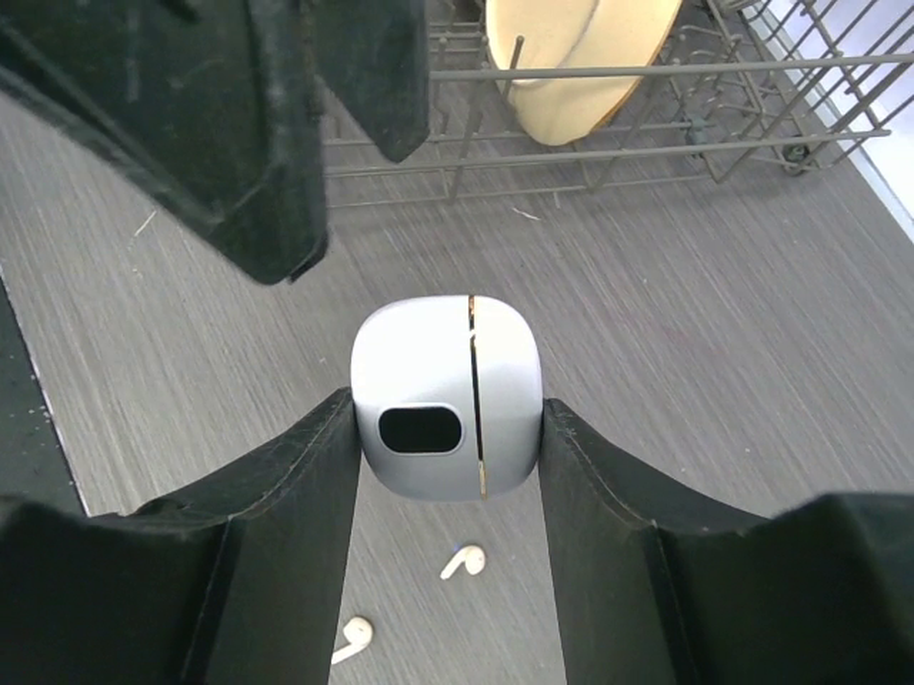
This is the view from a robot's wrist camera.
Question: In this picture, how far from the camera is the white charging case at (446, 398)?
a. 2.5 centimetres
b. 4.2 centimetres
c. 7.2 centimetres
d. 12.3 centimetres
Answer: d

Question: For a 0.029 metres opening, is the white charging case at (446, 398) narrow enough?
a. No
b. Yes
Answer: a

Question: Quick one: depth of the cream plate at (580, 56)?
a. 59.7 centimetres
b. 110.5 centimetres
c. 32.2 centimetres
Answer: c

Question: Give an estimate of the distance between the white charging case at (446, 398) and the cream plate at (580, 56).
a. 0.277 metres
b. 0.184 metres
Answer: a

